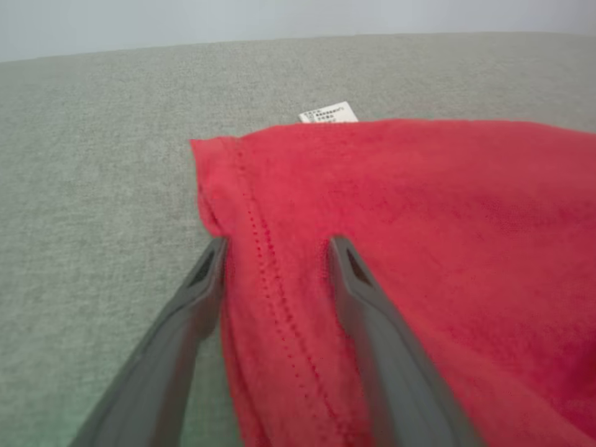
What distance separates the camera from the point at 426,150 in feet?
0.452

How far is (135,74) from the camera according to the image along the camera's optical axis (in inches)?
6.77

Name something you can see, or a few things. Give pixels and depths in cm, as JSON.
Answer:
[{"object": "red cloth", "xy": [436, 218], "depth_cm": 11.6}]

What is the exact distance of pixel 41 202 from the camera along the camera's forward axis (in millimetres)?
107

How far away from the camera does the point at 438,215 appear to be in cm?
11.7

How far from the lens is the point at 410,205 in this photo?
11.9cm

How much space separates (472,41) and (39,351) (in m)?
0.337

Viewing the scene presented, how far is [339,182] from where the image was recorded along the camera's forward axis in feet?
0.404

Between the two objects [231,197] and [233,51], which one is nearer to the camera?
[231,197]

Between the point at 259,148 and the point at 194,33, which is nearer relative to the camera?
the point at 259,148

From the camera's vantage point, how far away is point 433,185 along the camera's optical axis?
12.3cm

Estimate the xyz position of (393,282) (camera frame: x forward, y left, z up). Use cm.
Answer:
(9.9, -3.1, -1.9)

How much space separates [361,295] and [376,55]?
19.7cm

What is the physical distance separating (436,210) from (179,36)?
38.6cm

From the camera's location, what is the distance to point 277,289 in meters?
0.092

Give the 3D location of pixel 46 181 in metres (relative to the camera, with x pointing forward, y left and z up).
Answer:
(0.113, 0.104, 0.018)

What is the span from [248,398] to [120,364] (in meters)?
0.038

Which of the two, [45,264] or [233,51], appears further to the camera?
[233,51]
